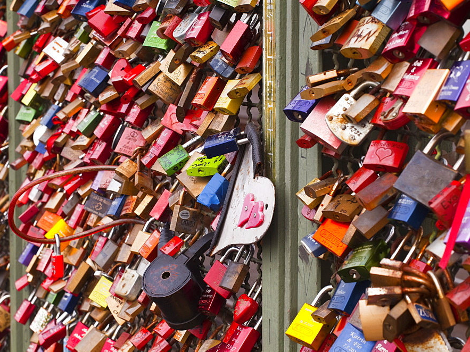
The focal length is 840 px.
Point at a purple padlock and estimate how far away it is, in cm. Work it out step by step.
Location: (299, 107)
Endpoints: (288, 119), (308, 87)
Apparent size = √((308 − 288)² + (119 − 87)²) = 38 px
True size ≈ 4.2 cm
Depth = focal length × true size ÷ apparent size = 840 × 4.2 ÷ 38 = 92.8 cm
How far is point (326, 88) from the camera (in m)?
0.896
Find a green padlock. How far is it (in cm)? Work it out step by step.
Location: (364, 259)
Endpoints: (342, 279), (394, 232)
Apparent size = √((394 − 342)² + (279 − 232)²) = 70 px
True size ≈ 7.3 cm
Depth = focal length × true size ÷ apparent size = 840 × 7.3 ÷ 70 = 87.6 cm
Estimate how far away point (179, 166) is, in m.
1.107
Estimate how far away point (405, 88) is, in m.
0.834
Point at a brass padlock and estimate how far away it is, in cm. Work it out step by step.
Location: (186, 217)
Endpoints: (182, 173), (187, 233)
Apparent size = √((187 − 182)² + (233 − 173)²) = 60 px
True size ≈ 7.6 cm
Depth = focal length × true size ÷ apparent size = 840 × 7.6 ÷ 60 = 106.4 cm
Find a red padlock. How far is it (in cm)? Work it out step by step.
Location: (219, 274)
Endpoints: (215, 291), (230, 247)
Apparent size = √((230 − 215)² + (291 − 247)²) = 46 px
True size ≈ 5.7 cm
Depth = focal length × true size ÷ apparent size = 840 × 5.7 ÷ 46 = 104.1 cm
